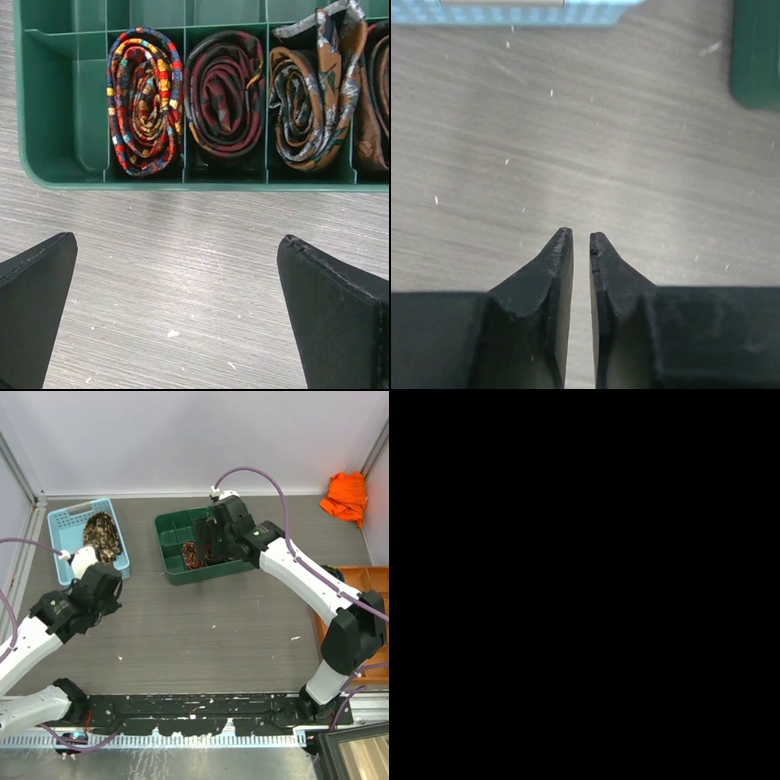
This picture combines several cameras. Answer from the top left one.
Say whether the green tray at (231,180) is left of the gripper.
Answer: No.
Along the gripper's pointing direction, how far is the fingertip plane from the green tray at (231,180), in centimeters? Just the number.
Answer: 8.8
